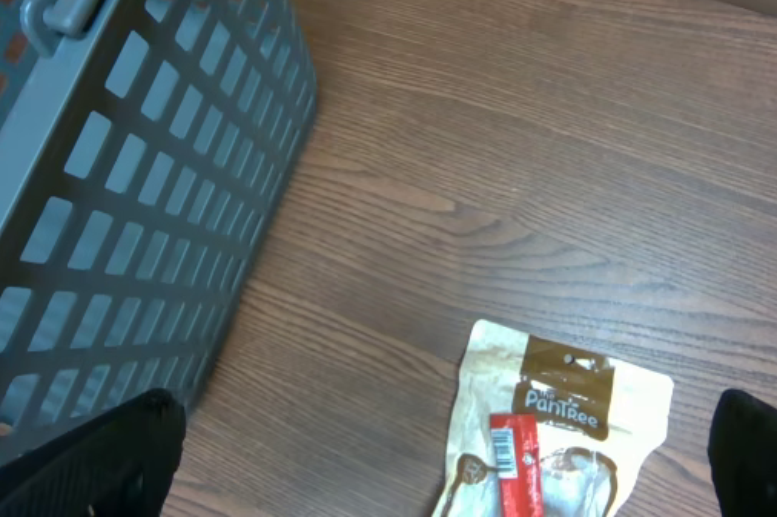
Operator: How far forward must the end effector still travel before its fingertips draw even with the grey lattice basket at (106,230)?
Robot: Only counting the approach direction, the grey lattice basket at (106,230) is forward of the fingertip plane by 0.125 m.
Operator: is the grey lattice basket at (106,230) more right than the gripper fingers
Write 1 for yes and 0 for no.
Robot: 0
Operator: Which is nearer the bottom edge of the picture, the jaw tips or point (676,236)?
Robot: The jaw tips are nearer the bottom of the picture than point (676,236).
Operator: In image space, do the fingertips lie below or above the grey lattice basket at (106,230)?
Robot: In the picture, the fingertips are below the grey lattice basket at (106,230).
